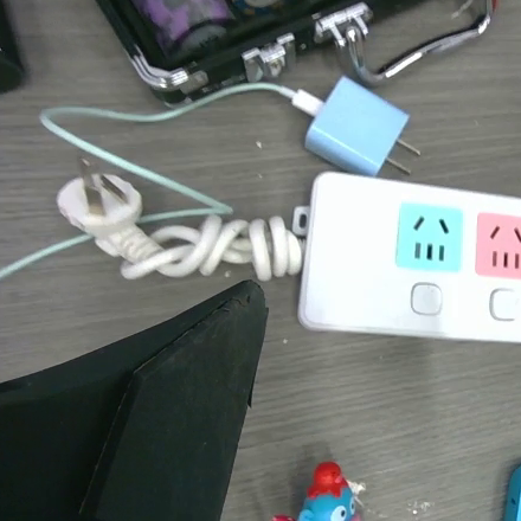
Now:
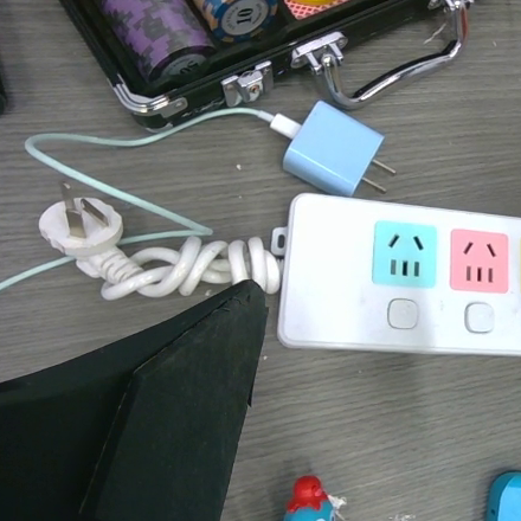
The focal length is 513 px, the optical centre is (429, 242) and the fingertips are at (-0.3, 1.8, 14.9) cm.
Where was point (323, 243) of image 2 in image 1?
[347, 224]
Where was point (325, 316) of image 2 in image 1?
[347, 300]
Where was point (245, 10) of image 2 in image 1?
out of view
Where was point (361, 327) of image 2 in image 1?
[384, 311]
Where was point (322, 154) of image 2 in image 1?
[345, 133]
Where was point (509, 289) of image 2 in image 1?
out of view
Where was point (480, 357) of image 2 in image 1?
[504, 344]
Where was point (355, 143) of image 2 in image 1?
[379, 122]
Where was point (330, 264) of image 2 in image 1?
[353, 246]
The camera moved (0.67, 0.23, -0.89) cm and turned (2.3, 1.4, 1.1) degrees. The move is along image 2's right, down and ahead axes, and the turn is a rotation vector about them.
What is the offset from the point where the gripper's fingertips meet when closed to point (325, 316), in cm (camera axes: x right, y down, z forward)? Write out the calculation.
Same point in image 1: (347, 300)
Lens distortion: small
Corrected for the turn = (347, 300) rotated by (-2.3, -1.4, -1.1) degrees = (335, 323)
Disparity in x = 335 - 325 = 10 px
Pixels from centre = 335 - 429 = -94 px
Depth = (focal length * move right - pixels from centre * move ahead) / disparity = (513 * 0.67 - (-94) * (-0.89)) / 10 = (343.71 - 83.66) / 10 = 260.05 / 10 = 26.0 cm
Right of the camera = (x - centre x) * depth / focal length = (325 - 429) * 26.0 / 513 = -5.3 cm
Down from the camera = (y - centre y) * depth / focal length = (316 - 242) * 26.0 / 513 = 3.8 cm
From the fingertips = (right, down, depth) - fingertips = (-5.3, 3.8, 26.0) - (-0.3, 1.8, 14.9) = (-5.0, 2.0, 11.1) cm
Would the fingertips close on that exact spot? no
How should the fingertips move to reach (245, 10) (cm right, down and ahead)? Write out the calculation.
Same point in image 1: out of view, so can't triangulate
Depth ≈ 27.6 cm
Right of the camera ≈ -10.0 cm
Down from the camera ≈ -12.6 cm
From the fingertips = (right, down, depth) - fingertips = (-10.0, -12.6, 27.6) - (-0.3, 1.8, 14.9) = (-9.7, -14.4, 12.7) cm
Would the fingertips close on that exact spot? no
